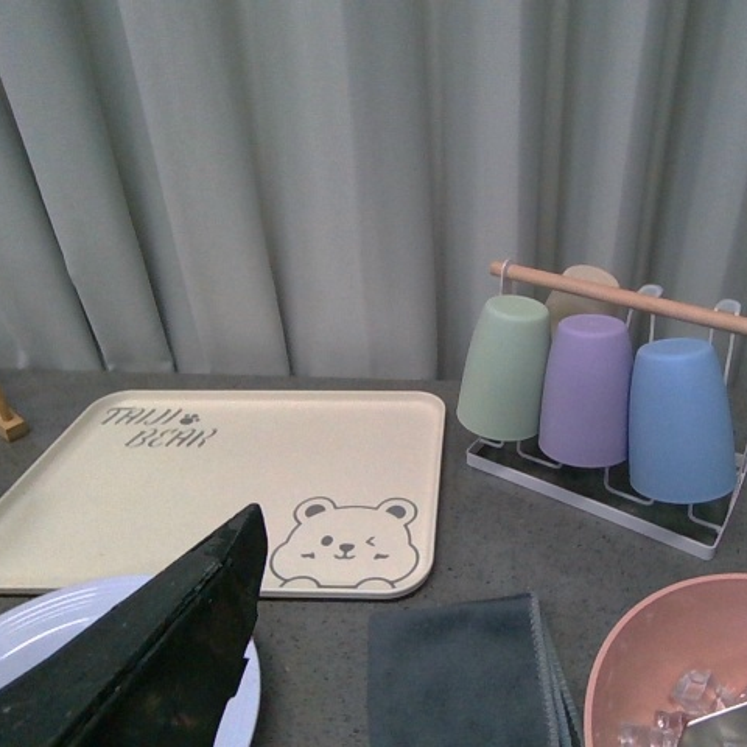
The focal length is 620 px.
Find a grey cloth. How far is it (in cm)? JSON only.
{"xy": [467, 673], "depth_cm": 38.1}
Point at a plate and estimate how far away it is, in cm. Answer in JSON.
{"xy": [17, 638], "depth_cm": 40.0}
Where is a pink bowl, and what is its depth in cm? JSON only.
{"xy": [730, 623], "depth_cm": 34.2}
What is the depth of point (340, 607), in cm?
44.2
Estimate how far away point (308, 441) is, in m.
0.623
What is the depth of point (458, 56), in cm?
57.3
